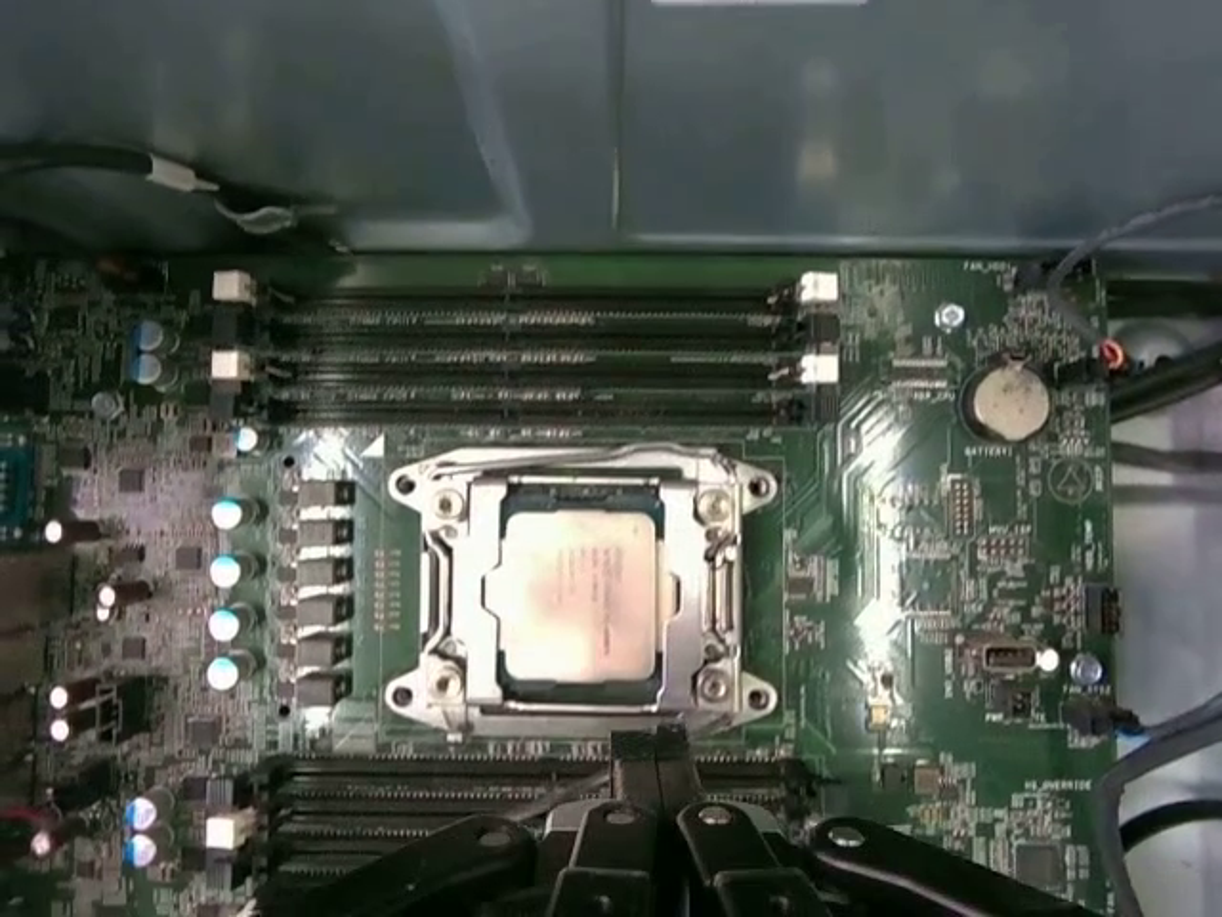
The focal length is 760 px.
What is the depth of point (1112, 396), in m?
0.213
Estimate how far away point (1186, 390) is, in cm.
21.2
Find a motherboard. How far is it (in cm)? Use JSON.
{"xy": [371, 533], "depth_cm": 20.1}
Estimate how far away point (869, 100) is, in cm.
12.9
